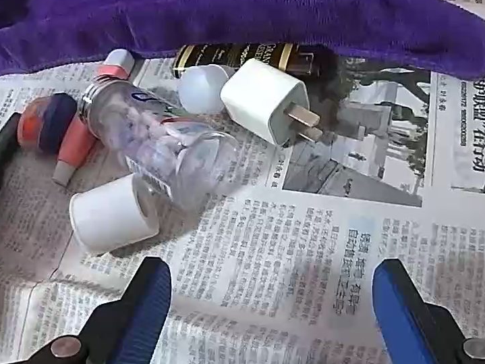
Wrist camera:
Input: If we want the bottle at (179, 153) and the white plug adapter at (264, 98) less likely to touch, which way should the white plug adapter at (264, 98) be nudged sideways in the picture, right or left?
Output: right
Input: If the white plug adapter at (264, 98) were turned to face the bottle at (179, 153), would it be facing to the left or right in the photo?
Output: left
